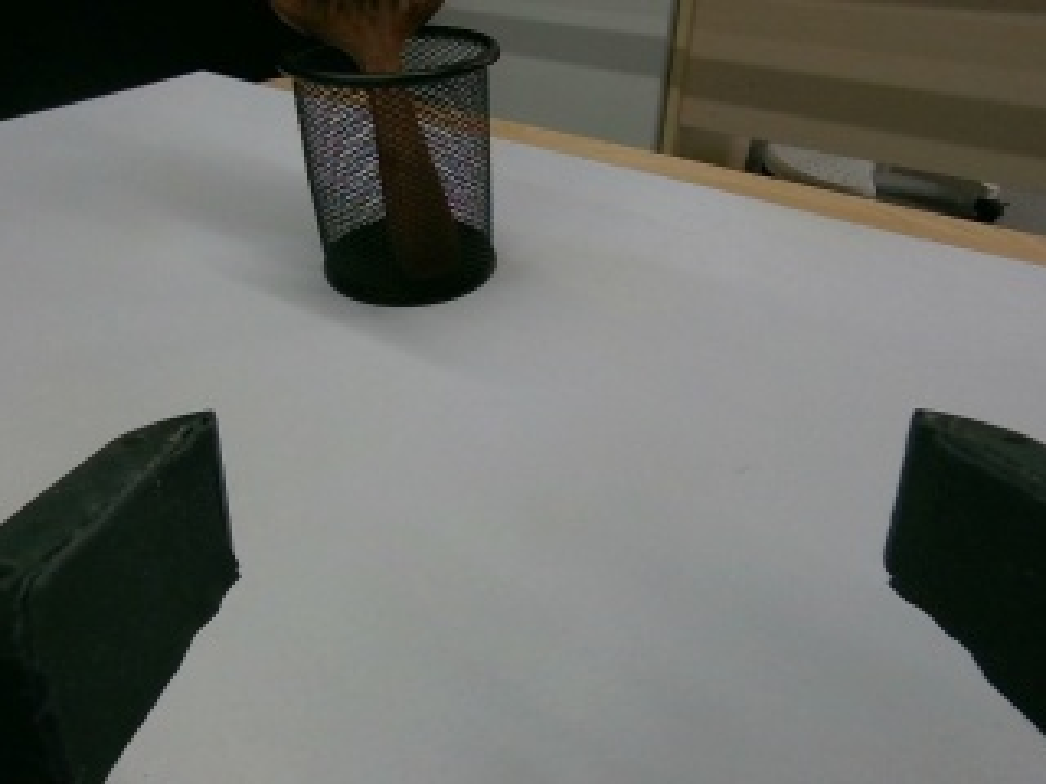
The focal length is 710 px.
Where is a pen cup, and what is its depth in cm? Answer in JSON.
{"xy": [393, 125], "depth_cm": 27.3}
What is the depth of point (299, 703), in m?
0.168
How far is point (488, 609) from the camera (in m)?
0.189
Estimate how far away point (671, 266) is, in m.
0.346
